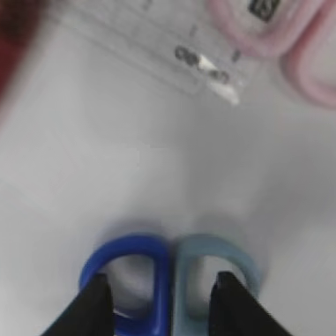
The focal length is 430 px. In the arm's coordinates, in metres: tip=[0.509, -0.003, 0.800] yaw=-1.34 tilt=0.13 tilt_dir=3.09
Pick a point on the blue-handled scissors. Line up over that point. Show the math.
Blue-handled scissors: at (163, 301)
Going straight down, the gripper lands at: (159, 278)
Offset right in the picture ≈ 0.001 m
Offset up in the picture ≈ -0.008 m
Picture right, in the arm's axes = (cos(yaw), sin(yaw)) = (cos(-1.34), sin(-1.34)) = (0.229, -0.973)
Picture up, in the arm's axes = (-sin(yaw), cos(yaw)) = (0.973, 0.229)
Move = offset right × picture right + offset up × picture up = 0.001 × (0.229, -0.973) + (-0.008) × (0.973, 0.229) = (-0.008, -0.003) m
Goal = tip + move = (0.509, -0.003) + (-0.008, -0.003) = (0.501, -0.006) m
Distance to move = √((-0.008)² + (-0.003)²) = 0.009 m
Lined up before moving (within 0.02 m)? 0.009 < 0.02, so yes
